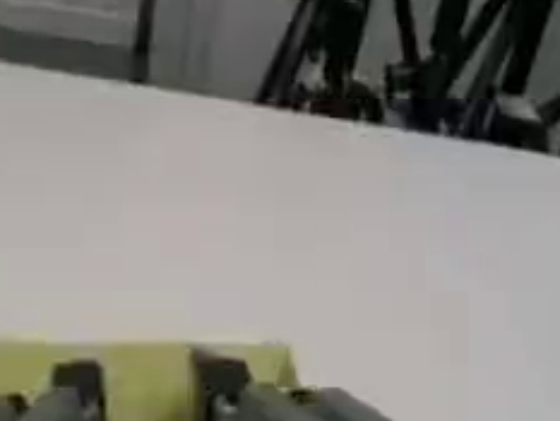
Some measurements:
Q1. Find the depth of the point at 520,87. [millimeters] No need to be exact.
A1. 1237

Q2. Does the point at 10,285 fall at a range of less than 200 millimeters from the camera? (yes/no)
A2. No.

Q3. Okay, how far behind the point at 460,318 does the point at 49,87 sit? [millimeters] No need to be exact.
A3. 173

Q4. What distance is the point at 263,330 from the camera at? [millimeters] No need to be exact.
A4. 349

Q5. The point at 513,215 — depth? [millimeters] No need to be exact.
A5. 516

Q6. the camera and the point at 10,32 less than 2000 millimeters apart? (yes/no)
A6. Yes.

